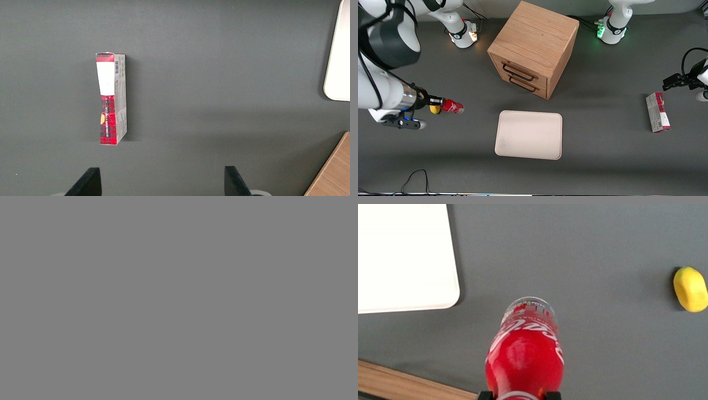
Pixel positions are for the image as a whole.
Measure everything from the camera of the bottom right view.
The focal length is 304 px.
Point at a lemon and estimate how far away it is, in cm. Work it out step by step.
Pixel: (691, 289)
Opposite edges: (684, 267), (697, 311)
Size in pixels = √((697 − 684)² + (311 − 267)²) = 46 px
True size ≈ 8.0 cm
Distance from the camera = focal length × true size / size in pixels = 304 × 8.0 / 46 = 52.9 cm
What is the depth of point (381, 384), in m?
0.562
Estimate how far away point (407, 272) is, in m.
0.543
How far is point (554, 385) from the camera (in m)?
0.164
